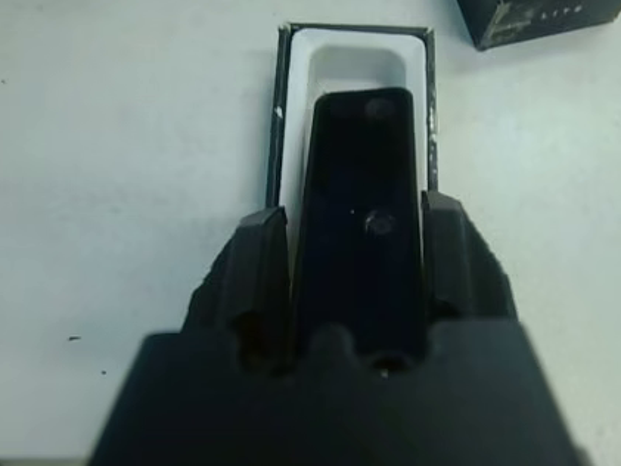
Please report the distance between the lens and point (83, 102).
[1] 26.7 centimeters
[2] 6.4 centimeters
[3] 10.3 centimeters
[4] 16.6 centimeters
4
Is the distance from the camera to point (450, 90) greater than the distance to point (403, 168)?
[1] No
[2] Yes
2
So how far is point (450, 90) from point (83, 102)?
[1] 13.4 centimeters
[2] 59.1 centimeters
[3] 28.2 centimeters
[4] 6.4 centimeters
1
